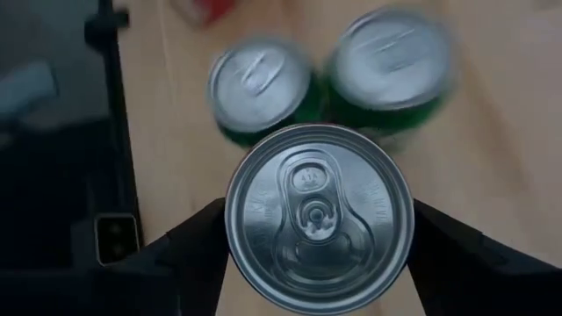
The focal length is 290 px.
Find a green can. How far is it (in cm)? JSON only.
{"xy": [389, 71], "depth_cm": 13.5}
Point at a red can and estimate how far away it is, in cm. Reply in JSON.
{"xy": [199, 17], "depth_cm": 30.9}
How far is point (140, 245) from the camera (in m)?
0.280
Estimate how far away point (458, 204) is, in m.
0.230
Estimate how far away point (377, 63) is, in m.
0.137
